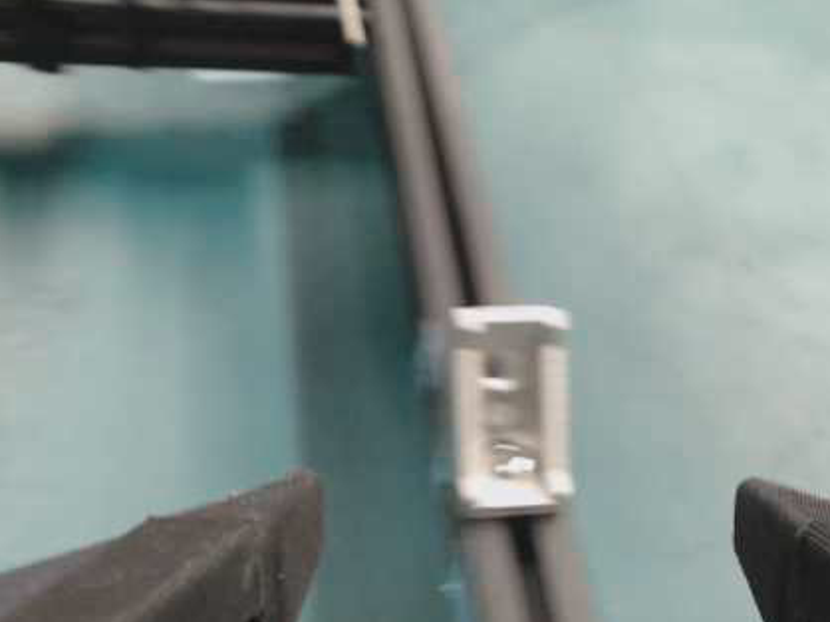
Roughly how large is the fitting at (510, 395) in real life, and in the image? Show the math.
Actual size ~ 3.8 cm
Endpoints: (508, 305), (514, 513)
Apparent size = sqrt((514 - 508)**2 + (513 - 305)**2) = 208 px
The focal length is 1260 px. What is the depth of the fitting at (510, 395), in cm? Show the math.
Distance from the camera = focal length * actual size / apparent size = 1260 * 3.8 / 208 = 23.0 cm
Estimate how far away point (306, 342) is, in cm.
31.5
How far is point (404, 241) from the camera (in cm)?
30.6
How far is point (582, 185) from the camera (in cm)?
38.0
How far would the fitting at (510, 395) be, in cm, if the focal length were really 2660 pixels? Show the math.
Distance from the camera = focal length * actual size / apparent size = 2660 * 3.8 / 208 = 48.6 cm
